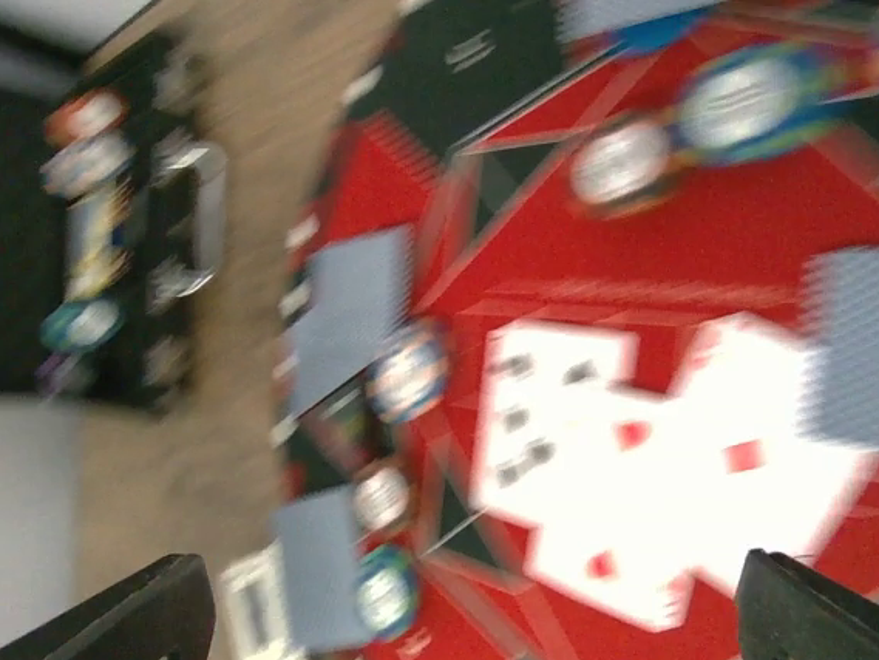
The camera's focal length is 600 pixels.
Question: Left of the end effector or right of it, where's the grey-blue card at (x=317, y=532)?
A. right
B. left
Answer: B

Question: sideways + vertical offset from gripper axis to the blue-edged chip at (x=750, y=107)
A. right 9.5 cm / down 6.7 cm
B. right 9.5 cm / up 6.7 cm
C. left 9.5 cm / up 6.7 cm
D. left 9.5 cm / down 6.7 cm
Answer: B

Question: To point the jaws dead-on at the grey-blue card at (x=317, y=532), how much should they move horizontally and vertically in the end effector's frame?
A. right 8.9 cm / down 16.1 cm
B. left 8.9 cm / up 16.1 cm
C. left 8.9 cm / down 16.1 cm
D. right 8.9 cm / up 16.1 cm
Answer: C

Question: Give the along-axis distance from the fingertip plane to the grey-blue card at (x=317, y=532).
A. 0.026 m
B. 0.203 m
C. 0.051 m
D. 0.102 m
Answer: B

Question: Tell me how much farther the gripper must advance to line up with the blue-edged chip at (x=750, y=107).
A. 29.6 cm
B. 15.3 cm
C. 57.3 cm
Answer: B

